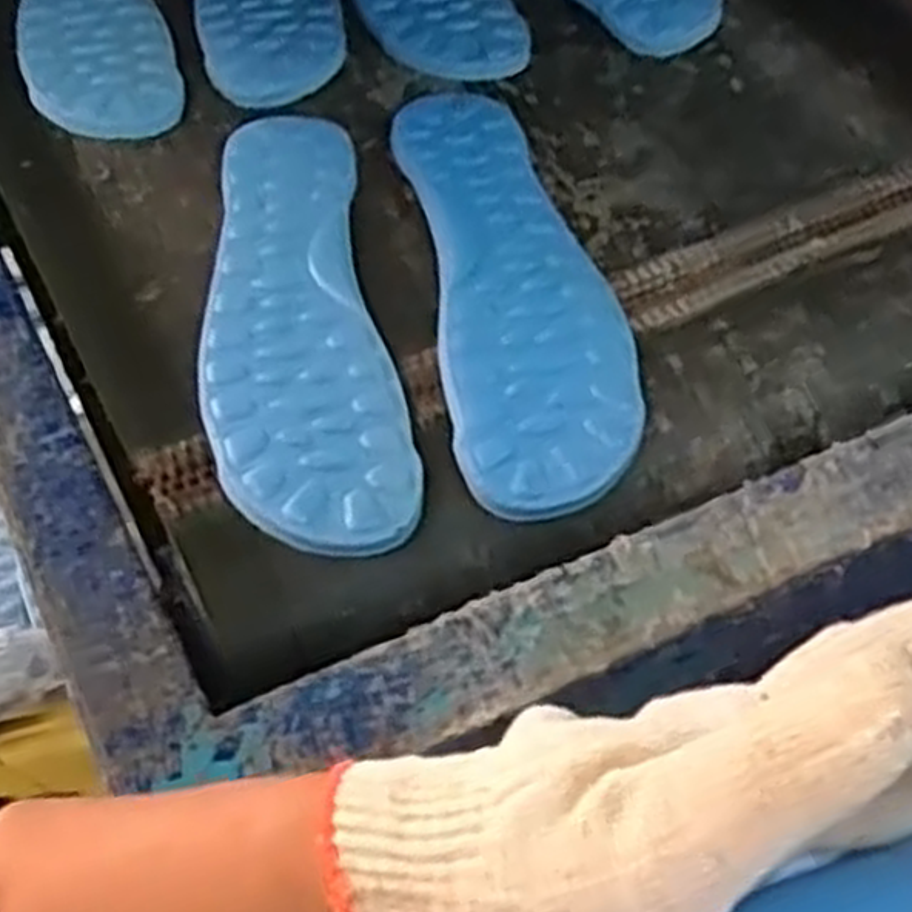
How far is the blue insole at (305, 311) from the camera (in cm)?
53.9
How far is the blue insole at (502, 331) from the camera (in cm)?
55.4
